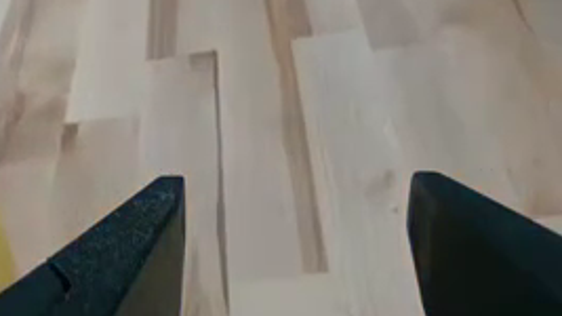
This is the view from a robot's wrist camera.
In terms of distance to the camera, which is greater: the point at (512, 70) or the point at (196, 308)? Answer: The point at (512, 70)
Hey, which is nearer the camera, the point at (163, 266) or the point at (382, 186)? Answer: The point at (163, 266)
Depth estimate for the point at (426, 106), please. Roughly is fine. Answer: 0.35 metres
